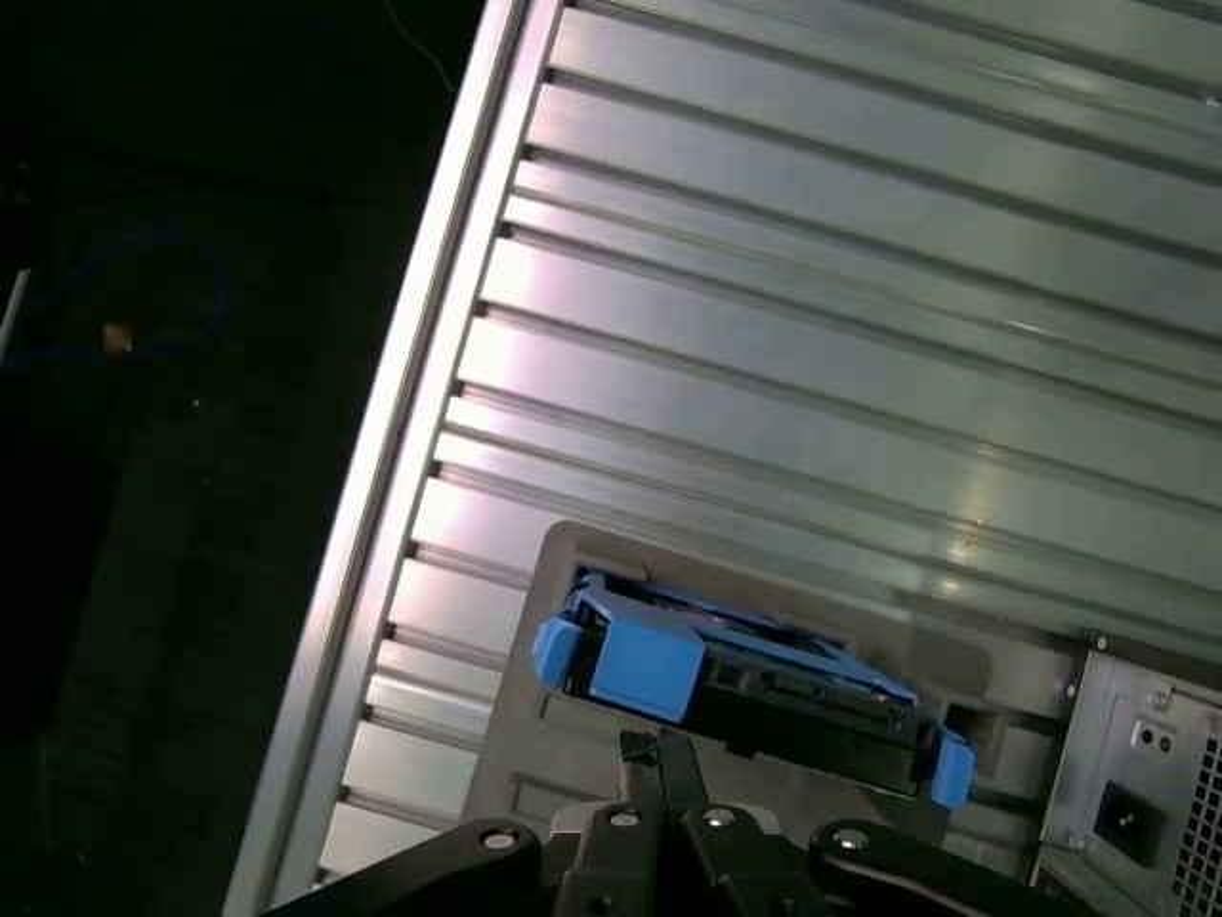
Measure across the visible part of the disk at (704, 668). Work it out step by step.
Real size ≈ 11.4 cm
Opposite edges: (546, 619), (972, 753)
Apparent size = √((972 - 546)² + (753 - 619)²) = 447 px
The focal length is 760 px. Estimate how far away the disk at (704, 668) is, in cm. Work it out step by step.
Depth = focal length · real size / apparent size = 760 · 11.4 / 447 = 19.4 cm
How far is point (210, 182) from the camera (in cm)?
119.1
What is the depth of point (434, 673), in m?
0.36
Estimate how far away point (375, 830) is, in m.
0.35
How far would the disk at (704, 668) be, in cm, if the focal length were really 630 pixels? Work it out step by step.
Depth = focal length · real size / apparent size = 630 · 11.4 / 447 = 16.1 cm
